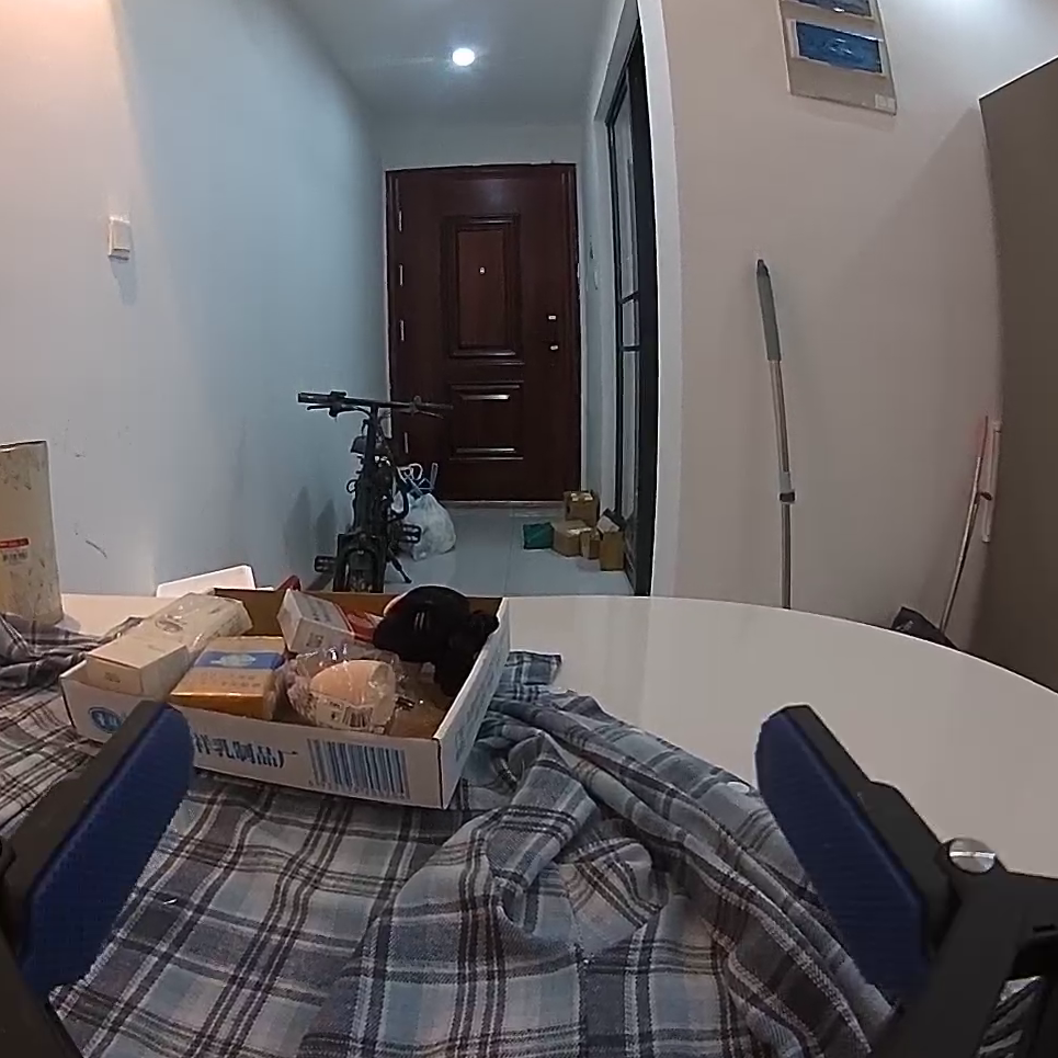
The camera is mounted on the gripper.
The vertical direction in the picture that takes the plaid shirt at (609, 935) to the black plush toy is up.
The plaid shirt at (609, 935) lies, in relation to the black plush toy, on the right side of it in the image.
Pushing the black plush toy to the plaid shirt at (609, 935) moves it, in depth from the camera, closer
